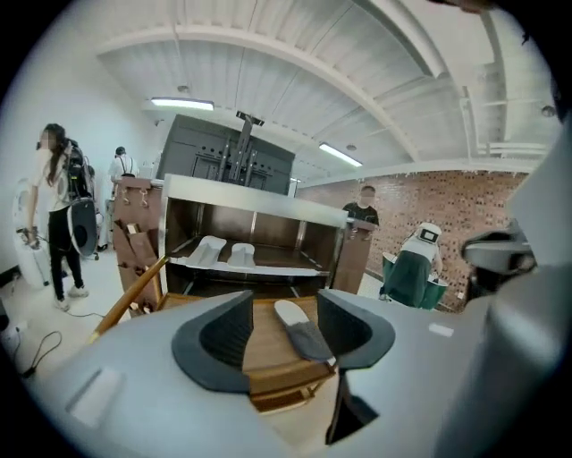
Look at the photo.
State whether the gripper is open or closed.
The gripper is open, with a wide gap between its two jaws.
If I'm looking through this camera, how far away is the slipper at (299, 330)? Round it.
Close to 1 ft.
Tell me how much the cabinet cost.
I can't tell the cabinet's price from a photo.
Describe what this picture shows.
A wide-angle view past a gripper's dark jaws shows a slipper on a wooden surface, a cabinet with more pale slippers on its shelf, and several people in a white-ceilinged room with a brick-patterned wall.
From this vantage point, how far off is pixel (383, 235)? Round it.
About 9 ft.
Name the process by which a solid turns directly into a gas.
Sublimation
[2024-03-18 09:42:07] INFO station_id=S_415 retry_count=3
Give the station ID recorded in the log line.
The station ID is S_415.
